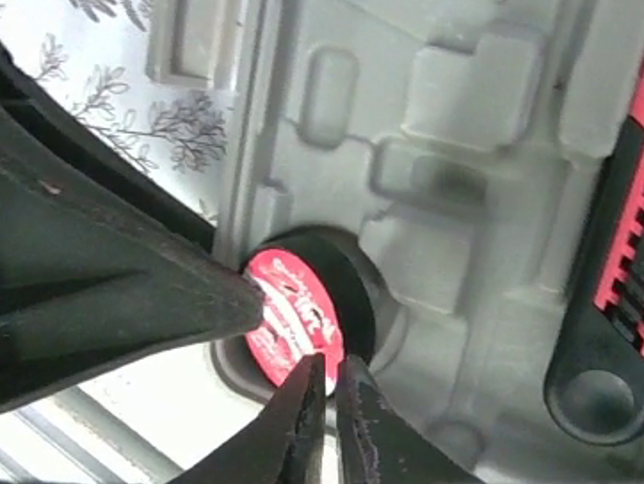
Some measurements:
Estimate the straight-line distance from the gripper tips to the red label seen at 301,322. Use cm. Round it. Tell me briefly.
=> Around 3 cm to the red label seen at 301,322.
